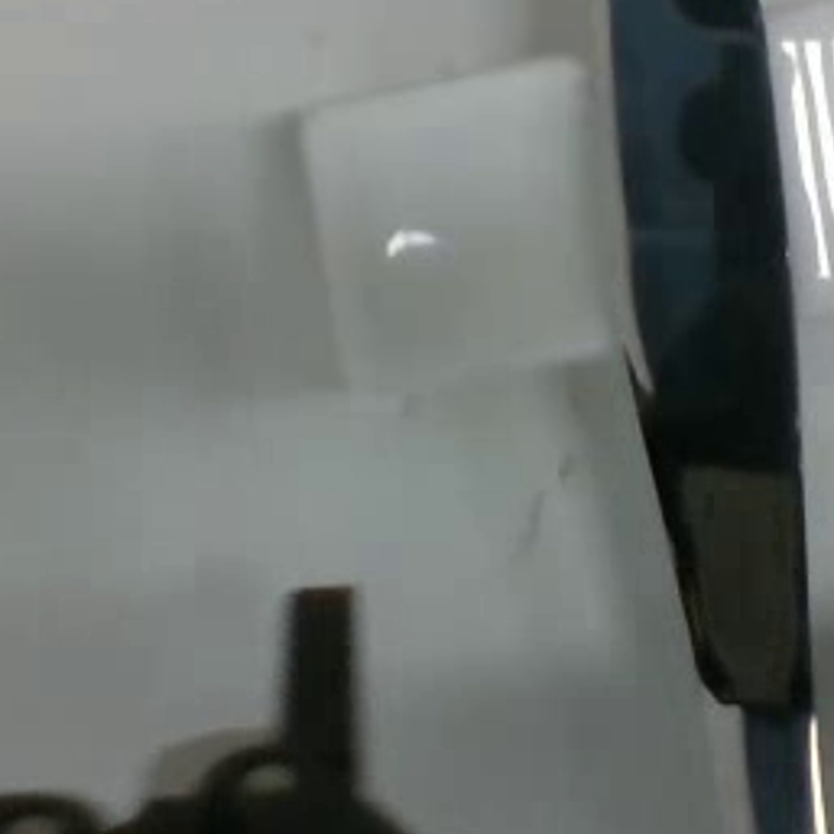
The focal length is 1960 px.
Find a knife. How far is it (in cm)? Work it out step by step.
Position in the image: (702, 212)
Endpoints: (637, 323), (793, 310)
Size in pixels = √((793 - 637)² + (323 - 310)²) = 157 px
Real size ≈ 1.5 cm
Depth = focal length × real size / size in pixels = 1960 × 1.5 / 157 = 18.7 cm
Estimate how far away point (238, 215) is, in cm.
22.3
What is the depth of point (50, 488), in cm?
23.2
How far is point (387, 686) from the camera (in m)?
0.23
